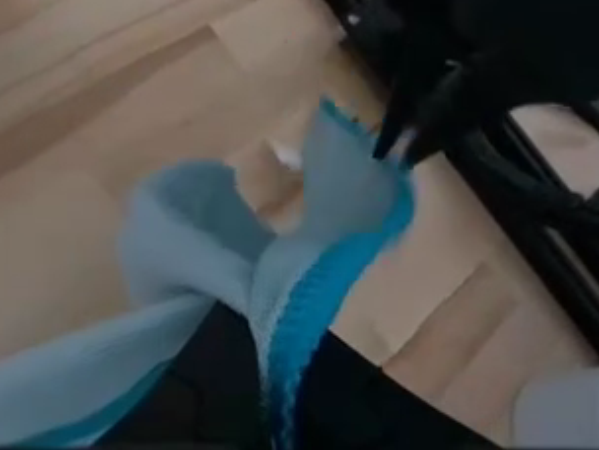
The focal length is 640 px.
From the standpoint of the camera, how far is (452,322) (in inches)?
20.31

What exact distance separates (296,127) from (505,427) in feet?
0.905

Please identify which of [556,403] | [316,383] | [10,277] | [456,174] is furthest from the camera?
[456,174]

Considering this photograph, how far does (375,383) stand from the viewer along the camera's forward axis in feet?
0.242

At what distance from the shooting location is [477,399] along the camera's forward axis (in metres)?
0.505

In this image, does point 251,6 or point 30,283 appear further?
point 251,6

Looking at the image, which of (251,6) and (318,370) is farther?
(251,6)

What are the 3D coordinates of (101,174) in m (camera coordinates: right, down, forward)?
(-0.131, -0.033, 0.405)

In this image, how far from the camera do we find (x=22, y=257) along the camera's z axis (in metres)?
0.363

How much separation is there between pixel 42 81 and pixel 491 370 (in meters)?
0.396

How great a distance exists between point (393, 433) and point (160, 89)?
417mm

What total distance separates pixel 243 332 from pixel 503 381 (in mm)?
478

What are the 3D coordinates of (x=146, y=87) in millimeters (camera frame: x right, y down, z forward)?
(-109, -98, 442)

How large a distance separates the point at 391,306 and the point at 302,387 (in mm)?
424

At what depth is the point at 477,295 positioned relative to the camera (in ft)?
1.764

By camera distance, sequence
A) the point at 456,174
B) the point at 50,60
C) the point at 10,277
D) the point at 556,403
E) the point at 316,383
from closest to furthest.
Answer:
the point at 316,383 → the point at 10,277 → the point at 50,60 → the point at 556,403 → the point at 456,174

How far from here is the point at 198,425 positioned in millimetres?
61

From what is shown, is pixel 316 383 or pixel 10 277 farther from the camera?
pixel 10 277

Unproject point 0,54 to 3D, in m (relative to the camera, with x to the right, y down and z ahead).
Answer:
(-0.197, -0.113, 0.394)

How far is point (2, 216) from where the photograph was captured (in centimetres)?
36.4

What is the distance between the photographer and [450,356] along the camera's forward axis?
505 mm

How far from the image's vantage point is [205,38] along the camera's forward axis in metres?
0.482

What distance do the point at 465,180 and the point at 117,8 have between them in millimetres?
320
